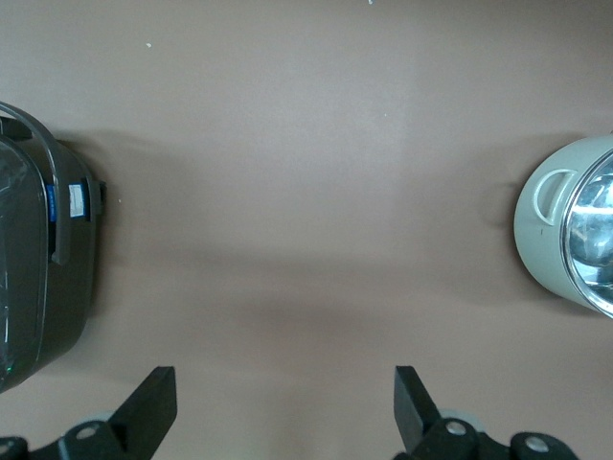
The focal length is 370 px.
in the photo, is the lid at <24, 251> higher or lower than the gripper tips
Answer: Higher.
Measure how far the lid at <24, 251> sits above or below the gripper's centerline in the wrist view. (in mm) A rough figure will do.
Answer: Up 17 millimeters.
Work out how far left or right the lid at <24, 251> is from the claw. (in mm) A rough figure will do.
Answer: Left 334 millimeters.
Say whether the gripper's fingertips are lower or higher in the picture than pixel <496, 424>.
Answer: Higher.
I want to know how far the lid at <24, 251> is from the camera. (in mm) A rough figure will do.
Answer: Approximately 444 millimeters.
